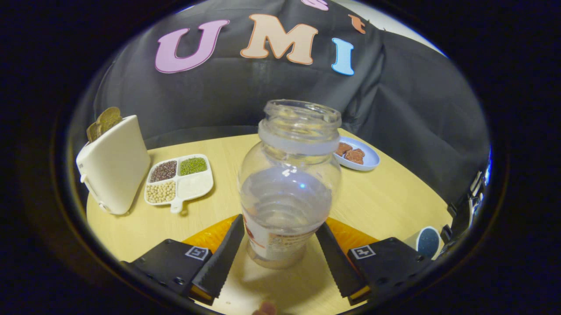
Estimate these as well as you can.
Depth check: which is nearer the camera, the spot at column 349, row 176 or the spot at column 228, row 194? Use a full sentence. Between the spot at column 349, row 176 and the spot at column 228, row 194, the lens is nearest to the spot at column 228, row 194.
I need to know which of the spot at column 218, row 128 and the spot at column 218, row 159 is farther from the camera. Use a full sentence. Comparing the spot at column 218, row 128 with the spot at column 218, row 159, the object at greater depth is the spot at column 218, row 128.
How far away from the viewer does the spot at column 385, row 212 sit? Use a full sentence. Measured from the camera, the spot at column 385, row 212 is 0.245 m away.
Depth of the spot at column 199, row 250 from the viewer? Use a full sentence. Looking through the camera, the spot at column 199, row 250 is about 0.065 m away.
